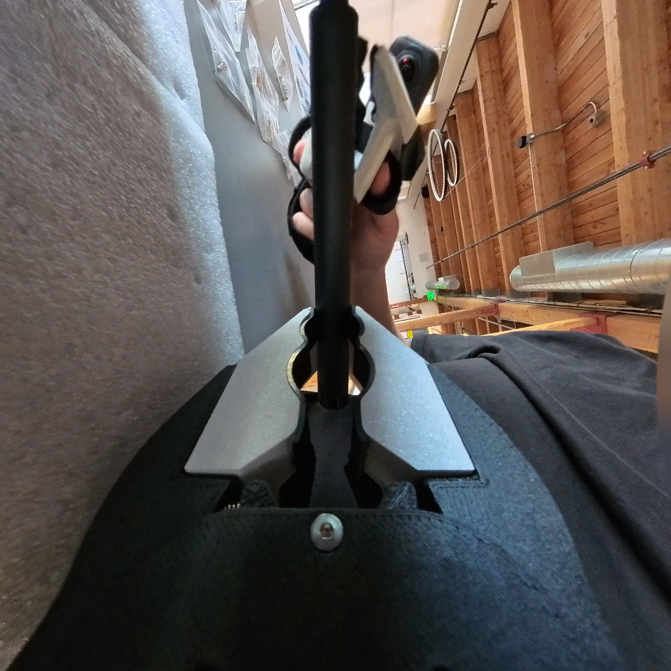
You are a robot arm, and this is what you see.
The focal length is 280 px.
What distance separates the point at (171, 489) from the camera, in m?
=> about 0.060 m
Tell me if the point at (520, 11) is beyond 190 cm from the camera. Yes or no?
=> yes
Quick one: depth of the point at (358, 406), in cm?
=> about 8.1 cm
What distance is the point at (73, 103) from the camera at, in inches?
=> about 3.1 in
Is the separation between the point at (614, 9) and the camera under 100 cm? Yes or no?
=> no
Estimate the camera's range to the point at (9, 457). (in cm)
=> about 5.3 cm
